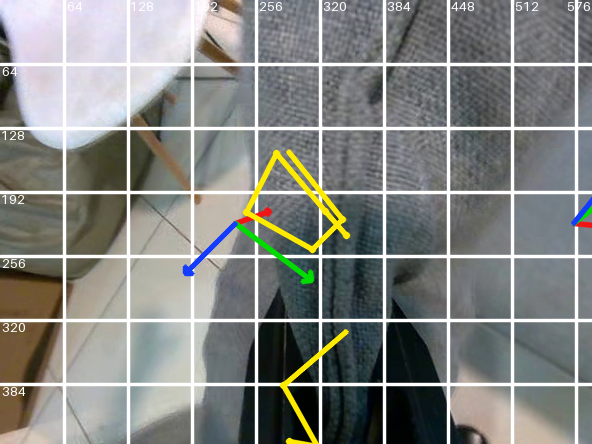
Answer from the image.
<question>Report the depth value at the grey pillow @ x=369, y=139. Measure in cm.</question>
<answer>~6.0cm</answer>
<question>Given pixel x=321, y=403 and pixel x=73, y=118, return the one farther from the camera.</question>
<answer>pixel x=73, y=118</answer>
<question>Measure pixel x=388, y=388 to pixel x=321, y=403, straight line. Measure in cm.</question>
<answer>~1.3cm</answer>
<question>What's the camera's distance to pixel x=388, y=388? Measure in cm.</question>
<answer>~6.3cm</answer>
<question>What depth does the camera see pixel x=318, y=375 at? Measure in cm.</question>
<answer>~6.6cm</answer>
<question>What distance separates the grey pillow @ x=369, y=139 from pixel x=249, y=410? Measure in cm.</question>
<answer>~4.8cm</answer>
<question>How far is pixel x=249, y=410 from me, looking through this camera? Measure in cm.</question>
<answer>~6.1cm</answer>
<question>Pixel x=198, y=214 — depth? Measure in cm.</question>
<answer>~100.9cm</answer>
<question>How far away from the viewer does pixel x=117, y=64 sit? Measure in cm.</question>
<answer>~63.4cm</answer>
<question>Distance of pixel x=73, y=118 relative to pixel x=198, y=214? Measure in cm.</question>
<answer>~41.2cm</answer>
